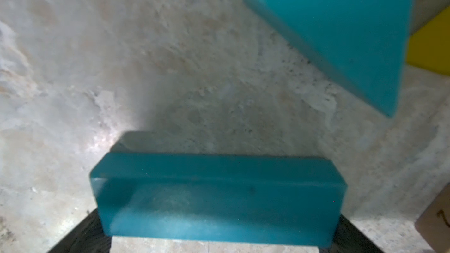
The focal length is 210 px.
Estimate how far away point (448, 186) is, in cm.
8.7
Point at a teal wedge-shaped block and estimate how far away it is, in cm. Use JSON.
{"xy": [182, 188], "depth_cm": 7.7}
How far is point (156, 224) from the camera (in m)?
0.08
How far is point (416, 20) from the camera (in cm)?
6.5
